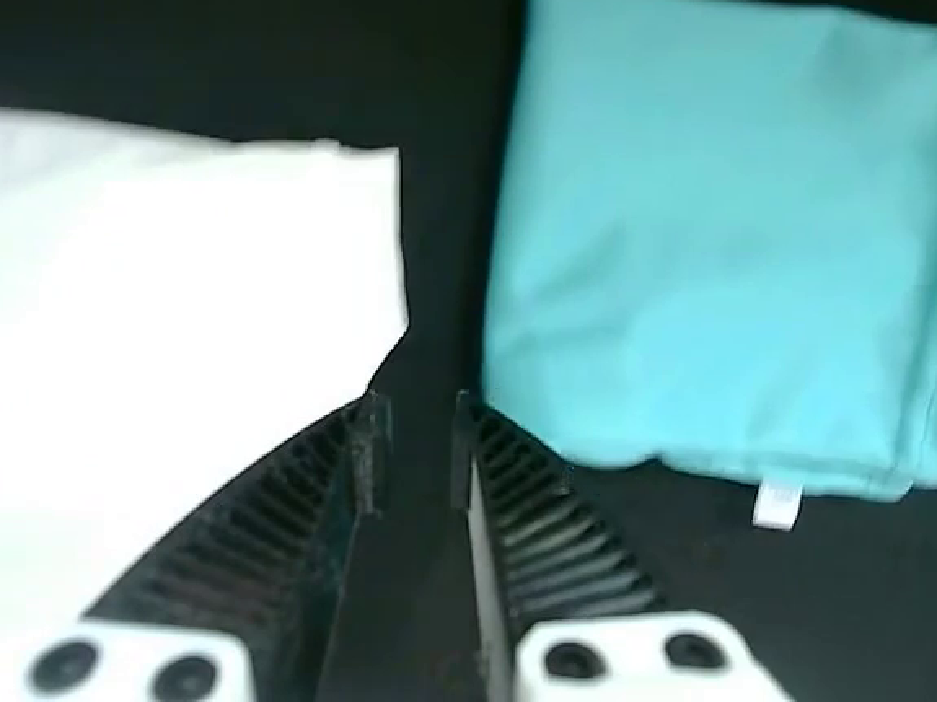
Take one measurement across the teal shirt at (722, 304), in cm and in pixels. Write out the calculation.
Actual size ≈ 15.4 cm
Endpoints: (701, 473), (761, 3)
Size in the image = √((761 - 701)² + (473 - 3)²) = 474 px
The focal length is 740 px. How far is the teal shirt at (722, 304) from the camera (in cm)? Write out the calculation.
Depth = focal length · actual size / size in the image = 740 · 15.4 / 474 = 24.0 cm
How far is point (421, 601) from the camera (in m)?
0.255
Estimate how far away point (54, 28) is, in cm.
23.3
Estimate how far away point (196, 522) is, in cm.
9.7
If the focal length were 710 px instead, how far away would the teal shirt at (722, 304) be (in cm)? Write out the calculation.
Depth = focal length · actual size / size in the image = 710 · 15.4 / 474 = 23.1 cm
